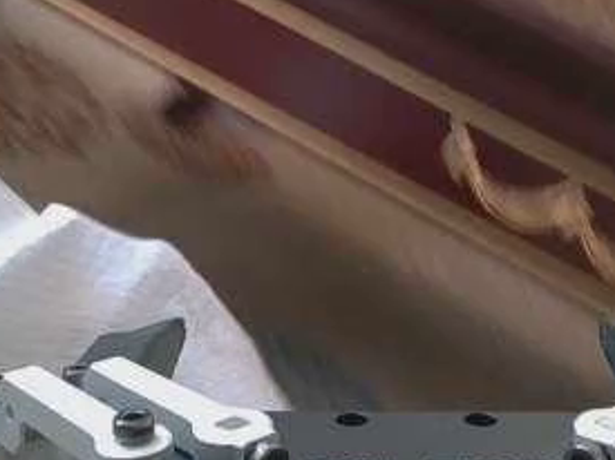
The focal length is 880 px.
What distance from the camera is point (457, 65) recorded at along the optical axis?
0.63 metres

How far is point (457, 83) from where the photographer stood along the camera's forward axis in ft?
2.08

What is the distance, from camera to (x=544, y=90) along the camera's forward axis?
61.0cm

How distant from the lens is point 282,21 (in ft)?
2.21

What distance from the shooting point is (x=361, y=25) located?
2.131 ft

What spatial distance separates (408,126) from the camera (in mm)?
658

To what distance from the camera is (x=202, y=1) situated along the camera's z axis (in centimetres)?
70.4
